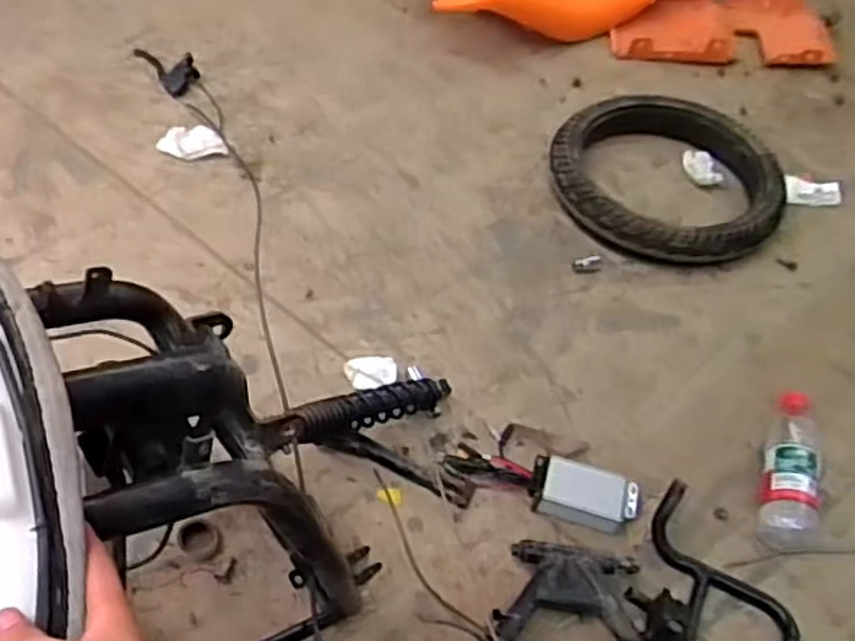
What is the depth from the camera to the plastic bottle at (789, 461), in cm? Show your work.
Edges: (797, 391), (787, 549)
Physical size across the view ~ 20.1 cm
Size in pixels = sqrt((797 - 787)**2 + (549 - 391)**2) = 158 px
Focal length ~ 830 px
Distance from the camera = focal length * physical size / size in pixels = 830 * 20.1 / 158 = 105.6 cm
